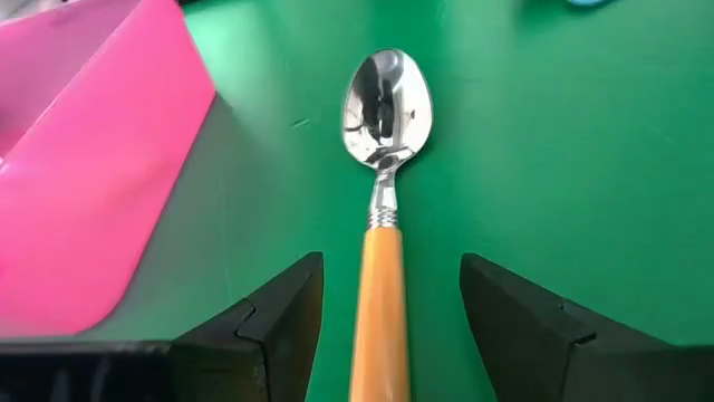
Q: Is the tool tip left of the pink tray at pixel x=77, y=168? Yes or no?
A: No.
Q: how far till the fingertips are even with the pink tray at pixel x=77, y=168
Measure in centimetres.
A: Roughly 3.8 centimetres ahead of the tips.
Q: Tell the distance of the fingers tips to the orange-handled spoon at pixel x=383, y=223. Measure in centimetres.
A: 2.1 centimetres, roughly.
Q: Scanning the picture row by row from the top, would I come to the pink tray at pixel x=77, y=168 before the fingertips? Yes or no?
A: Yes.
